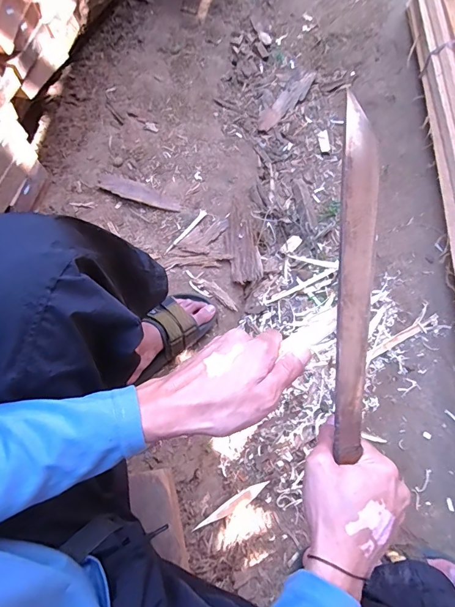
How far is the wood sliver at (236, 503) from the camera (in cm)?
73.8
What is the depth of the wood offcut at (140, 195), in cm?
88.7
